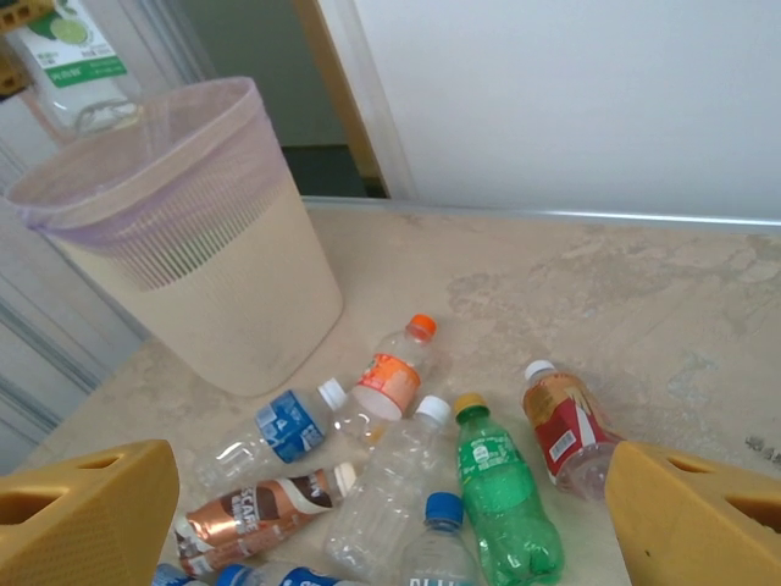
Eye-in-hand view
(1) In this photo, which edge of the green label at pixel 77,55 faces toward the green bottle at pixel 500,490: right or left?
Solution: right
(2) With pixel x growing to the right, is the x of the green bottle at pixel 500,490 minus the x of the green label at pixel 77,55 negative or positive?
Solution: positive
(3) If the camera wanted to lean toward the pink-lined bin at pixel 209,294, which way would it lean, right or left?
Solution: left
